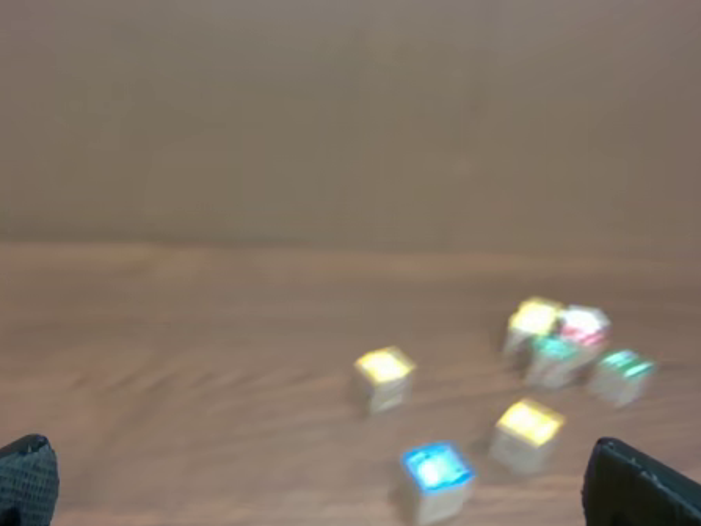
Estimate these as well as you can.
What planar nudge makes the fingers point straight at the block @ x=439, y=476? Right by 0.073 metres, down by 0.156 metres.
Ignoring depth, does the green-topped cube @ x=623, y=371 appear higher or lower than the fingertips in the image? Higher.
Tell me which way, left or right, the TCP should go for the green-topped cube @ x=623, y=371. Right.
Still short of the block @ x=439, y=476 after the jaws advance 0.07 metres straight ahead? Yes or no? Yes.
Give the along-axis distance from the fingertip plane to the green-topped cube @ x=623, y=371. About 0.265 metres.
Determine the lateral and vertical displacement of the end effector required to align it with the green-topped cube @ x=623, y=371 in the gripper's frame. Right by 0.249 metres, down by 0.170 metres.
